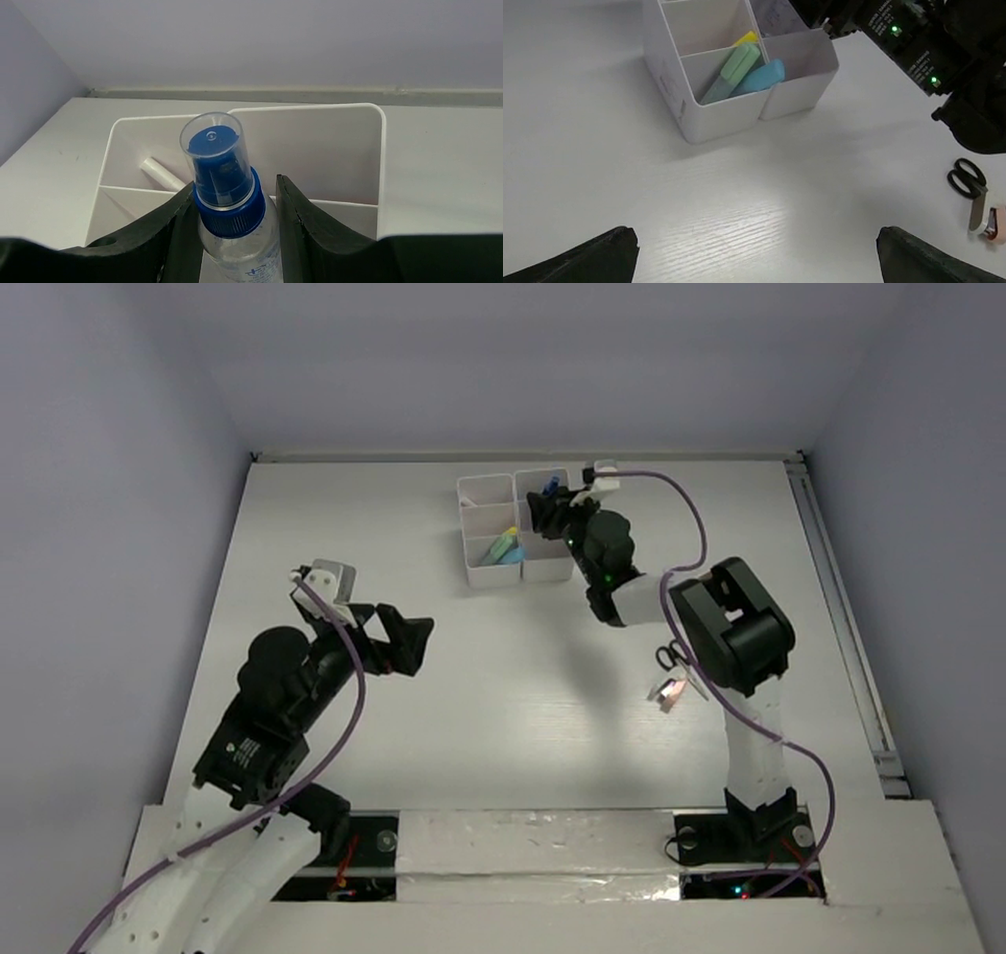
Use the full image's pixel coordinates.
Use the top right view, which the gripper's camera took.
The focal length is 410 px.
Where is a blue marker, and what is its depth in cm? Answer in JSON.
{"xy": [763, 76], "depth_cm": 42.3}
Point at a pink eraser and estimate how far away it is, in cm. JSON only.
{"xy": [1000, 227], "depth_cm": 50.2}
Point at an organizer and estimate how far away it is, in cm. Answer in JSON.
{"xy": [685, 105], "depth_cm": 41.8}
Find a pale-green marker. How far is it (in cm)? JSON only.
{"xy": [732, 69], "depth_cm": 42.0}
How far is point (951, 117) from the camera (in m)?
0.368
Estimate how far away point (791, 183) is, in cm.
47.3
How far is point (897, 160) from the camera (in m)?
0.537
